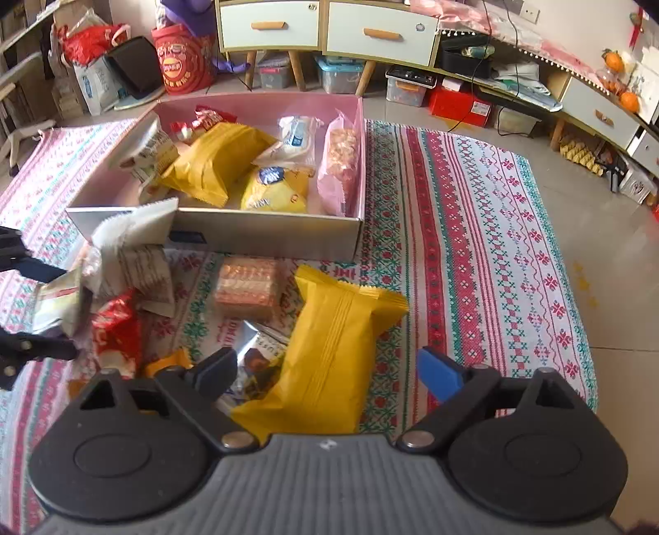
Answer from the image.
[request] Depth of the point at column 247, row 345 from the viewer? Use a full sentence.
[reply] The point at column 247, row 345 is at a depth of 6.9 inches.
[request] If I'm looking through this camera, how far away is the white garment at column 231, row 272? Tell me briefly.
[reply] The camera can't see the white garment from here.
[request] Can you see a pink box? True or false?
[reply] true
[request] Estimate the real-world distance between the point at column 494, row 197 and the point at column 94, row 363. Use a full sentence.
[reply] The point at column 494, row 197 and the point at column 94, row 363 sit about 15.5 inches from each other.
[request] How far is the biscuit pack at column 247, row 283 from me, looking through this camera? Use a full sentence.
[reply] The biscuit pack at column 247, row 283 sits 7.4 inches from the camera.
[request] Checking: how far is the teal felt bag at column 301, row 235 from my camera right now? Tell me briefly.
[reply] This photo doesn't show any teal felt bag.
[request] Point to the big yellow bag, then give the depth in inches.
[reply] column 333, row 350, 5.6 inches
